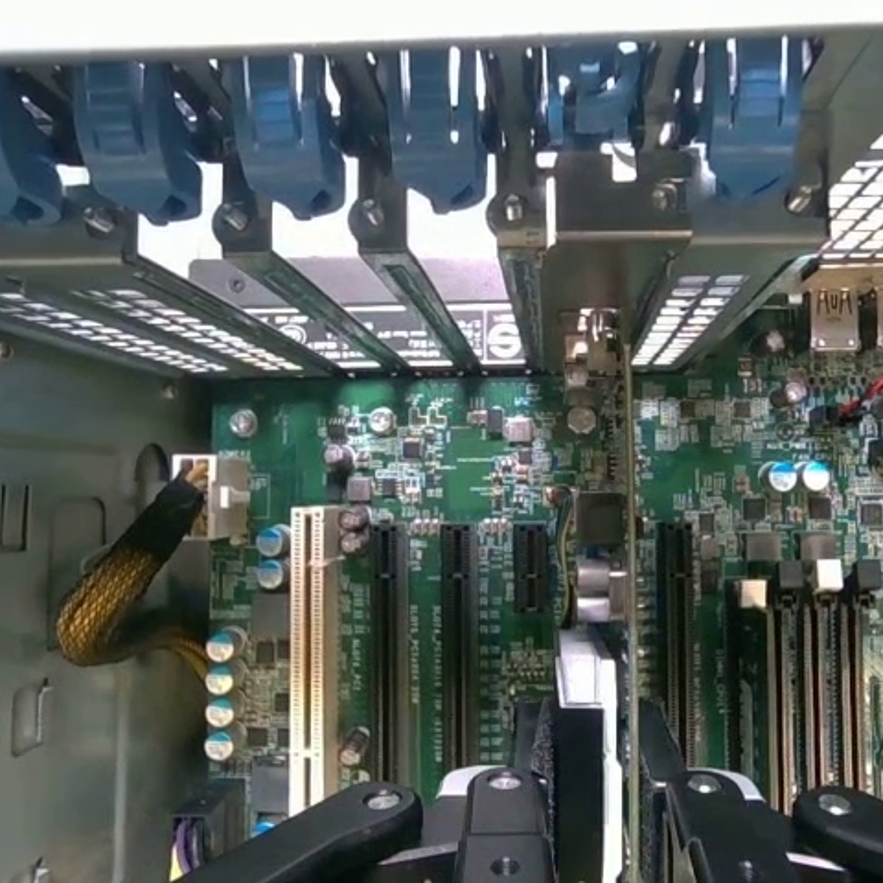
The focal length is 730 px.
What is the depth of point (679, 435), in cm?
21.1
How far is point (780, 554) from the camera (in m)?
0.206
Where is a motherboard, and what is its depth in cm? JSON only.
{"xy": [479, 451], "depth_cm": 21.3}
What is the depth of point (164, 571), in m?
0.198
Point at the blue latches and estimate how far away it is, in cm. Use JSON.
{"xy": [295, 138], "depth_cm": 9.1}
